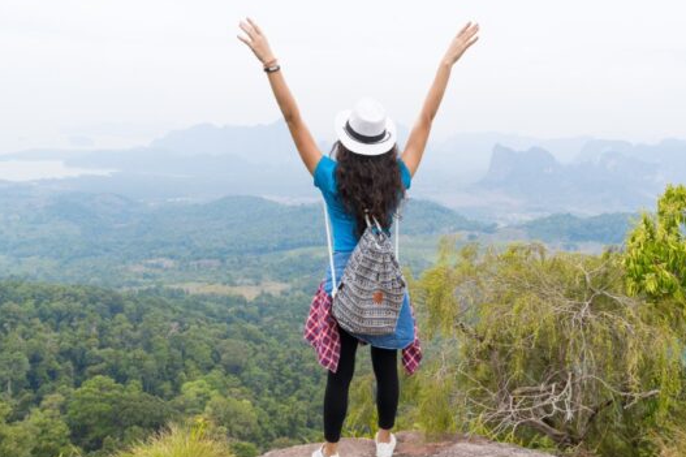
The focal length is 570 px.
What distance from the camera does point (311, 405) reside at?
30929 mm

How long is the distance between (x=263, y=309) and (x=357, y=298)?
2744 inches

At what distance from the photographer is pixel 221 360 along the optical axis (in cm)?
4210

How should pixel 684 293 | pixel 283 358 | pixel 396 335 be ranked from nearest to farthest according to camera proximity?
1. pixel 396 335
2. pixel 684 293
3. pixel 283 358

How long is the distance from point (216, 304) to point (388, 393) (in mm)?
70895

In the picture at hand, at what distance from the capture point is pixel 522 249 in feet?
16.4

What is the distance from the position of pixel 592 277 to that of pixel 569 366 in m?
0.76

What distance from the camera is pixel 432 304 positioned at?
4.73 m

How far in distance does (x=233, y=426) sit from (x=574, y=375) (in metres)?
24.3

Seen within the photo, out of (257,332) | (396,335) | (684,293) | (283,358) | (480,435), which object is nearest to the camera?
(396,335)

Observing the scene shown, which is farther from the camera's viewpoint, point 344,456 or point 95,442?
point 95,442

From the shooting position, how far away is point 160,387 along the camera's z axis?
3555 cm

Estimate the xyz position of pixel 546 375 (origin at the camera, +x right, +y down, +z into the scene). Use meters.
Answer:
(1.56, 1.13, 4.32)

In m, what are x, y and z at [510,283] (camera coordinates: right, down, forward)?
(1.32, 0.43, 4.44)

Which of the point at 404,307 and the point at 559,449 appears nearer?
the point at 404,307

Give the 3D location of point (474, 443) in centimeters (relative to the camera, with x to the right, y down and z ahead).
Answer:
(66, 108, 283)

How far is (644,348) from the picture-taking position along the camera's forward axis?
3645mm

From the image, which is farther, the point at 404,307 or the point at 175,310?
the point at 175,310

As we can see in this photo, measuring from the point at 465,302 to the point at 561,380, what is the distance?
0.94 metres

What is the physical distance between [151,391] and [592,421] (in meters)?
35.4

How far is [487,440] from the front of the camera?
2.97m

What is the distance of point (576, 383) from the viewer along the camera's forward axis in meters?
3.96

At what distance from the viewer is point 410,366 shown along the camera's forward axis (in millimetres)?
2445
